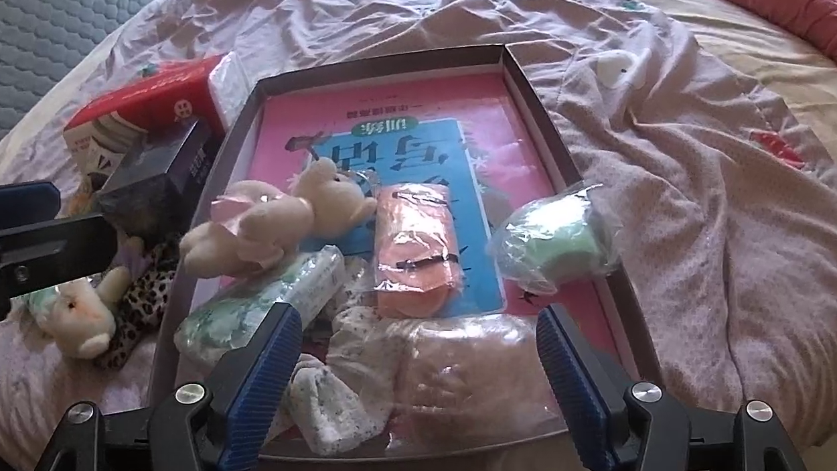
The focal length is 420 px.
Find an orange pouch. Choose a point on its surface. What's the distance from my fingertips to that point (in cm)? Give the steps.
Where the fingertips would meet: pixel (426, 314), depth: about 12.9 cm
Orange pouch: pixel (417, 260), depth: about 18.5 cm
Ahead = object depth - fingertip depth = 18.5 - 12.9 = 5.6 cm
Right of the fingertips: about -0.4 cm
Down from the fingertips: about -1.0 cm
Distance = sqrt(ahead^2 + right^2 + down^2) = sqrt(5.6^2 + (-0.4)^2 + (-1.0)^2) = 5.7 cm
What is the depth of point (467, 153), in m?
0.282
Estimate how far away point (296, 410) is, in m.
0.148
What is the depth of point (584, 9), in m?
0.436
